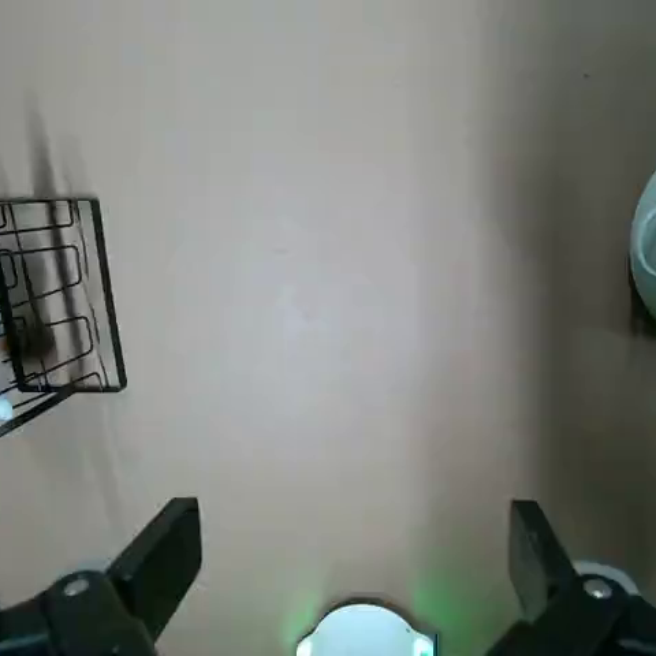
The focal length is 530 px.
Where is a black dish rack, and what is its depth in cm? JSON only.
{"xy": [43, 256], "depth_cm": 61.0}
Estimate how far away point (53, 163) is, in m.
0.581
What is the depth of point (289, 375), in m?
0.635
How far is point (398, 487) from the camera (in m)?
0.669
